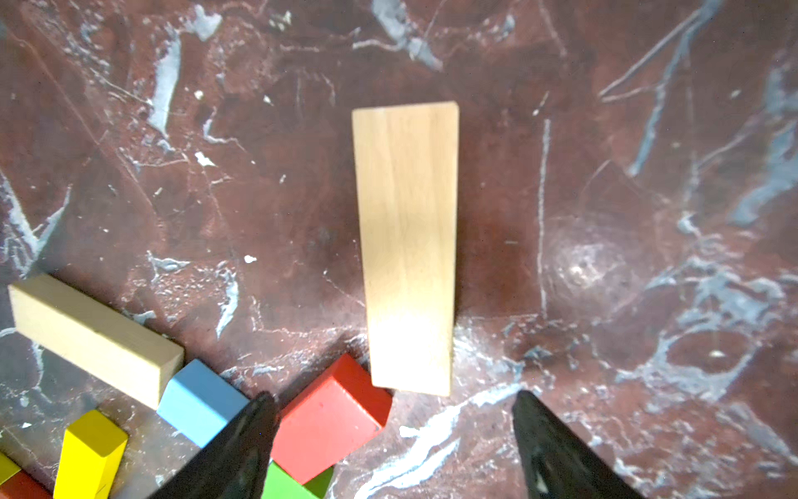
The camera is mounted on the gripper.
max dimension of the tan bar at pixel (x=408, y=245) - 89 mm
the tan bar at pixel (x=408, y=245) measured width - 30 mm
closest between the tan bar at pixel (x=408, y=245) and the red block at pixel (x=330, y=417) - the tan bar
